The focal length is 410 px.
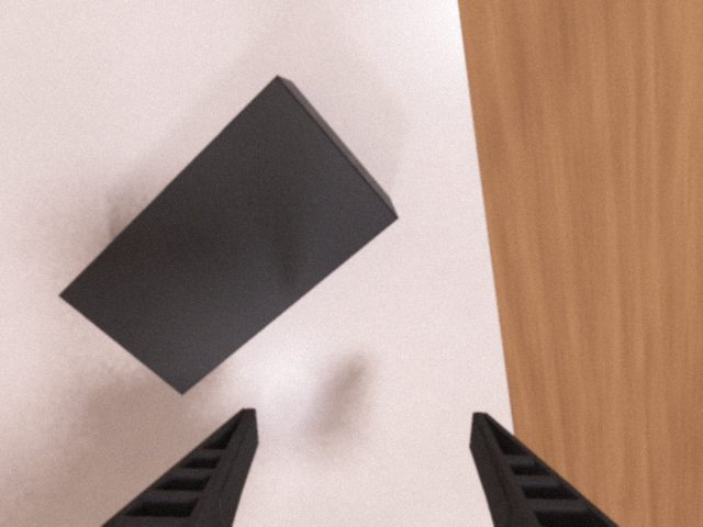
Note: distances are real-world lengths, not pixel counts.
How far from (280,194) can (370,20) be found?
2.82 inches

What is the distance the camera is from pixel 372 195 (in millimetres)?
133

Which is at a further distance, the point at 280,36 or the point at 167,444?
the point at 167,444

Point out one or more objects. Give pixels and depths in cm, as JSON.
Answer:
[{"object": "box", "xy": [233, 239], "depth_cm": 13.8}]

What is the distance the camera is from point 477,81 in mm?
153

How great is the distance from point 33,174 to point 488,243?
18.7cm

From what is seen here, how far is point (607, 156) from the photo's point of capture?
6.43 inches

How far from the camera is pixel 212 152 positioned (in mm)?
128

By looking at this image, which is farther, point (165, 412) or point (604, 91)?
point (165, 412)

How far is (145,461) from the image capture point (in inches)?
8.60

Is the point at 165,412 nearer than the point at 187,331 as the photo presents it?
No

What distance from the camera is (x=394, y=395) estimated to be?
0.20 m

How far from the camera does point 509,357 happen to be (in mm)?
196

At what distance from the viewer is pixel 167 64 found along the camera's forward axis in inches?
5.93

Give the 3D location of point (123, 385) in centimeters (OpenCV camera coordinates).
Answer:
(-11.1, 6.0, 20.1)

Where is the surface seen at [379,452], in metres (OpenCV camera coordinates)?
(0.015, 0.100, 0.217)

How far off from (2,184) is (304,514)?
0.714 ft

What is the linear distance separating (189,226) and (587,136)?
0.15 m
